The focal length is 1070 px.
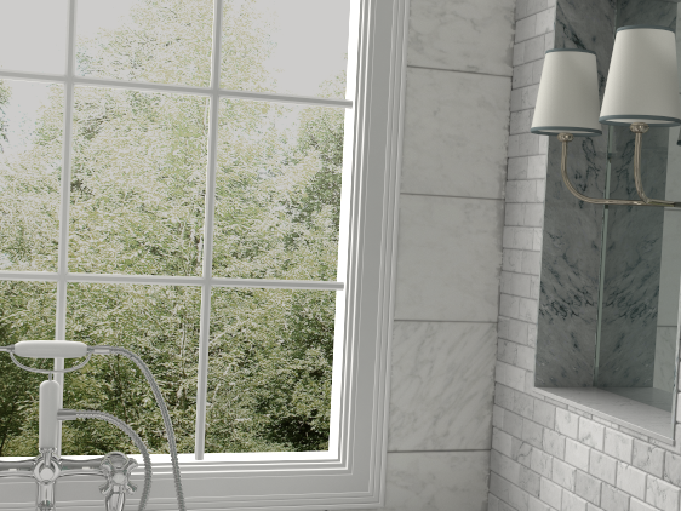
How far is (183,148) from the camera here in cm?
799

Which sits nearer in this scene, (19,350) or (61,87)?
(19,350)

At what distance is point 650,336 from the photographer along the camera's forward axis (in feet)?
8.84

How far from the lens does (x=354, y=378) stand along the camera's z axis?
307cm

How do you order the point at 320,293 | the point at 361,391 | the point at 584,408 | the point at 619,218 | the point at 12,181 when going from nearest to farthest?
1. the point at 584,408
2. the point at 619,218
3. the point at 361,391
4. the point at 12,181
5. the point at 320,293

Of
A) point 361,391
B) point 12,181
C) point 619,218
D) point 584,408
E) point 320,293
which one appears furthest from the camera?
point 320,293

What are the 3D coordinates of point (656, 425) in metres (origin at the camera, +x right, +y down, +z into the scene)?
(0.72, 0.39, 2.40)

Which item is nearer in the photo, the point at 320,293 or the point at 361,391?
the point at 361,391

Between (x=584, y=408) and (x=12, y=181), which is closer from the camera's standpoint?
(x=584, y=408)

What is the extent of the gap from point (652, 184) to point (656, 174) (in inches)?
1.1

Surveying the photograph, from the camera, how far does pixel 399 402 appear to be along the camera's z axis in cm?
311

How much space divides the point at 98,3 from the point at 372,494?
5612 millimetres

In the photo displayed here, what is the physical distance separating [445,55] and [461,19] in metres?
0.11

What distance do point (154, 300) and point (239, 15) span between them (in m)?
2.21

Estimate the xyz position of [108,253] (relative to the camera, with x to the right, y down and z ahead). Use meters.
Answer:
(-1.67, -0.01, 7.89)

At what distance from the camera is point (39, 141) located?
774 centimetres

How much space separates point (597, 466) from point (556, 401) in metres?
0.27

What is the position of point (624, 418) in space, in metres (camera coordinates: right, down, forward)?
(0.67, 0.38, 2.48)

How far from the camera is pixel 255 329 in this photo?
818cm

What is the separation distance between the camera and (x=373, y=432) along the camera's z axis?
122 inches

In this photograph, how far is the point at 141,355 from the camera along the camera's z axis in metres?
7.98

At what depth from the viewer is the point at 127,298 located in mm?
7938

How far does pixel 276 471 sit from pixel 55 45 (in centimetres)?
546
